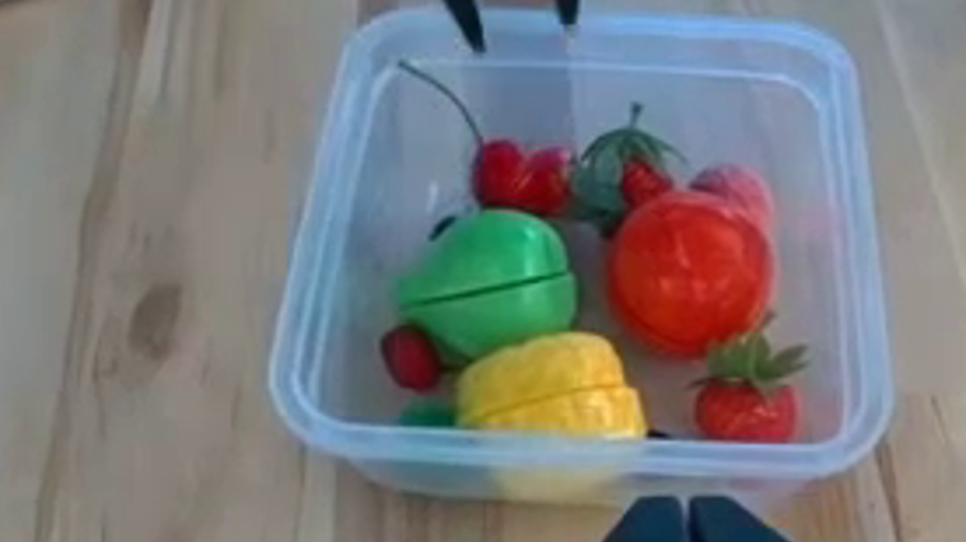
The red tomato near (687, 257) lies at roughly 36.2 centimetres from the camera.
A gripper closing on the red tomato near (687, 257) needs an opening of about 5.3 centimetres.
